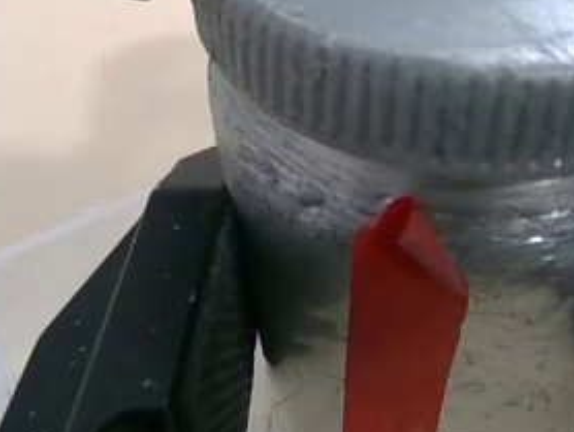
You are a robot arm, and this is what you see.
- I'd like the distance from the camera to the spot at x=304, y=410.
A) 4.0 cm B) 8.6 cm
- B) 8.6 cm
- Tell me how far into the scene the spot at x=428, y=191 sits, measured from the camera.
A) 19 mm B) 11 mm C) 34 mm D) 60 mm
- D) 60 mm
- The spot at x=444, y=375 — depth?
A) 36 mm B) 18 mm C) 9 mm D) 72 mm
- D) 72 mm
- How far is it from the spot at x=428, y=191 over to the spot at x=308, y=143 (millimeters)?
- 10 mm
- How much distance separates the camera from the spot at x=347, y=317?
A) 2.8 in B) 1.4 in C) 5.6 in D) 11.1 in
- A) 2.8 in
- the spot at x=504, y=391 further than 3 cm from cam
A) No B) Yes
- B) Yes
